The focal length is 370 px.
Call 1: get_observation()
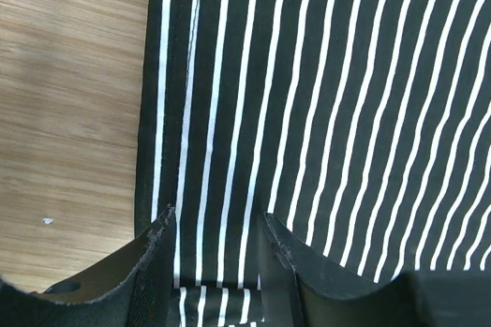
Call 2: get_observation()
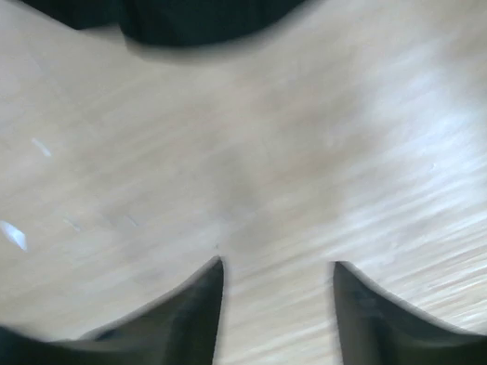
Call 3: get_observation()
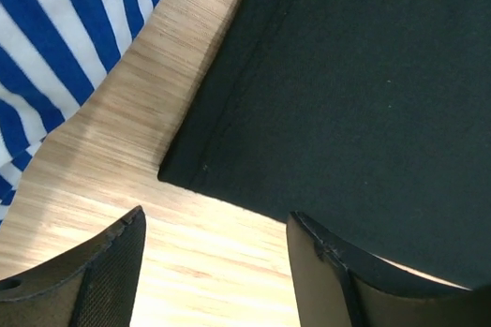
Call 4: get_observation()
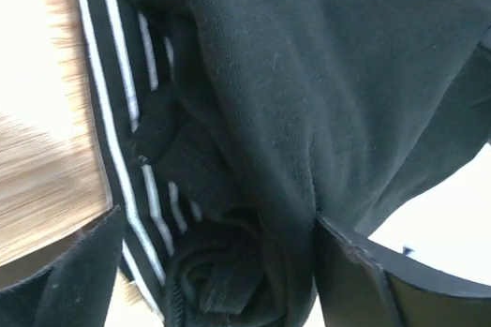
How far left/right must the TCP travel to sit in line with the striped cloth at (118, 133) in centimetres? 3.9 centimetres to the left
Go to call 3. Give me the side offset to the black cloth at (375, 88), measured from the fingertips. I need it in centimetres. 7.9 centimetres to the right
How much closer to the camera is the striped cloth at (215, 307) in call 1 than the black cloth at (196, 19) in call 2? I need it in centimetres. 6.3 centimetres
